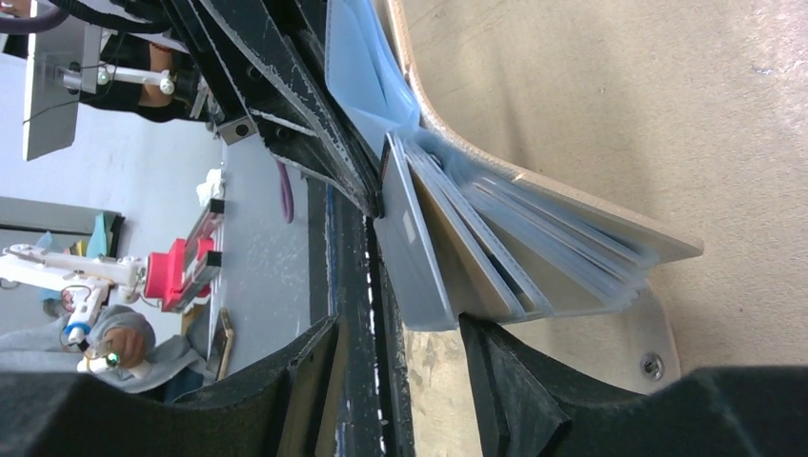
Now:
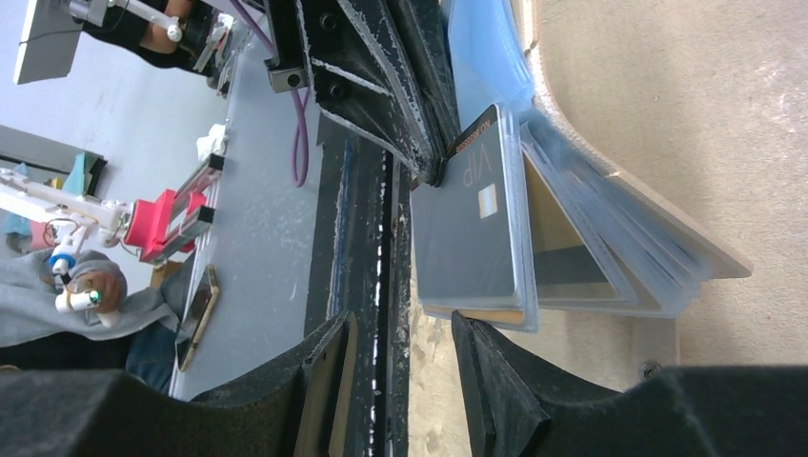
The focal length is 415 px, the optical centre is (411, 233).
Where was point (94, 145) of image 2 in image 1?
[111, 203]
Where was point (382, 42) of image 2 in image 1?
[297, 90]
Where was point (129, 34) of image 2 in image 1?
[125, 98]
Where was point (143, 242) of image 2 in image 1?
[162, 293]
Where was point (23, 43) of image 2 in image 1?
[26, 122]
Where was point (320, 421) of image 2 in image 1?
on the gripper
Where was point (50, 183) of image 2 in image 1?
[74, 247]
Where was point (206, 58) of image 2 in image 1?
[200, 104]
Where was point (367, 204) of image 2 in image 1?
[352, 232]
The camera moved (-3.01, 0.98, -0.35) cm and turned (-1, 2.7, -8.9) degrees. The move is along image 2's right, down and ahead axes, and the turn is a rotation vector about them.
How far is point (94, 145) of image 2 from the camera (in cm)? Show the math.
In image 1: (111, 203)
Lens distortion: small
Corrected for the turn = (111, 203) rotated by (1, -2.7, 8.9) degrees = (89, 145)
Shift in x = 89 - 94 = -5 px, too small to triangulate
Depth ≈ 246.9 cm
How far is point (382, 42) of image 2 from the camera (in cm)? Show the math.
In image 1: (297, 90)
Lens distortion: small
Corrected for the turn = (297, 90) rotated by (1, -2.7, 8.9) degrees = (300, 62)
Shift in x = 300 - 382 = -82 px
Pixels from centre = 300 - 411 = -111 px
Depth = (focal length × move right - pixels from centre × move ahead) / shift = (415 × (-3.01) - (-111) × (-0.35)) / (-82) = (-1249.15 - 38.85) / (-82) = -1288 / (-82) = 15.7 cm
